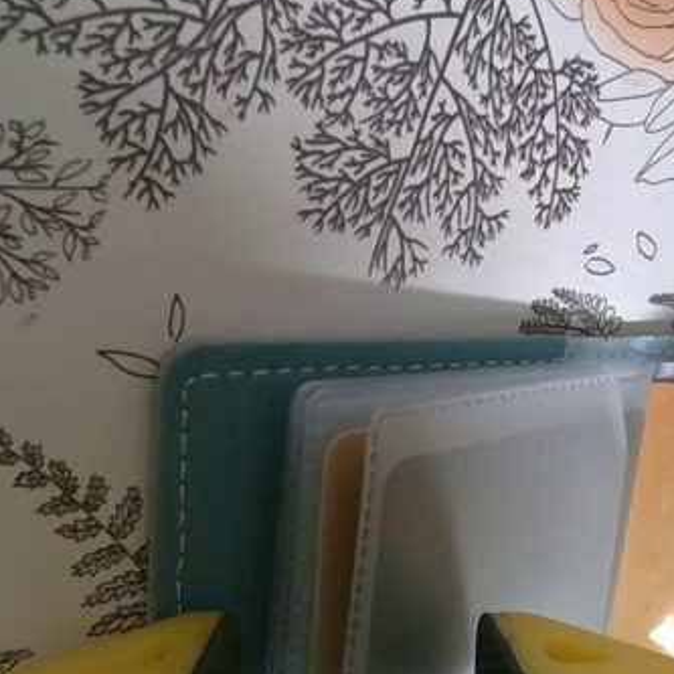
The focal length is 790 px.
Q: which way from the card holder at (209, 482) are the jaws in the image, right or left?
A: right
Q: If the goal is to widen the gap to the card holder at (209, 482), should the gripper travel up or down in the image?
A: down
